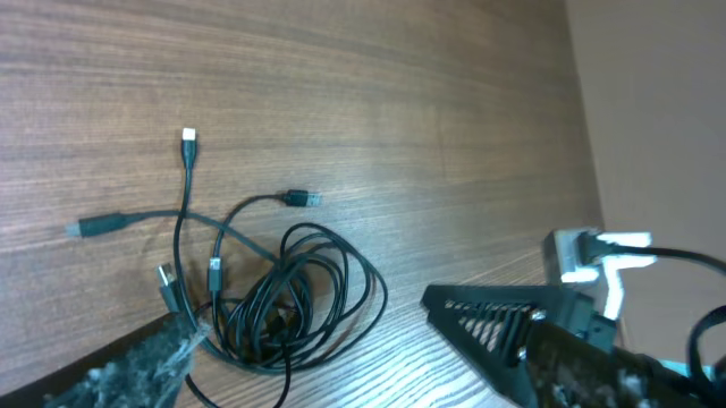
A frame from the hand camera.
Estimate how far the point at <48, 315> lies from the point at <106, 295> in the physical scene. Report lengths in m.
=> 0.029 metres.
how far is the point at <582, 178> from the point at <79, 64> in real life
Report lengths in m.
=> 0.756 metres.
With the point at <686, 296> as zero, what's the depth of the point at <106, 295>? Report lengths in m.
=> -0.422 metres.
